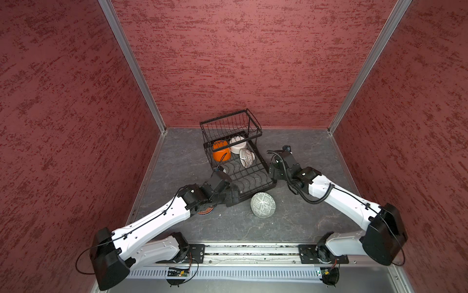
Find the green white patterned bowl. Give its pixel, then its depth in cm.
(263, 205), 86.4 cm
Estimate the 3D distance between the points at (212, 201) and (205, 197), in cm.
5.4
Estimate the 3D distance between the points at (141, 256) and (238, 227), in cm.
43.1
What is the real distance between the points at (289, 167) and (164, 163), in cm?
76.4
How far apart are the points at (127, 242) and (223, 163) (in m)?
0.65
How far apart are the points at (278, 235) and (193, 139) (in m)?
0.76
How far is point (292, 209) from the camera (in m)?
0.88
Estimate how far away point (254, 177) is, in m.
0.98
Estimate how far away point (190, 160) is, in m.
1.07
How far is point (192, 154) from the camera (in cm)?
110.2
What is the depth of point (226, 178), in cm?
58.1
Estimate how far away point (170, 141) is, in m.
1.17
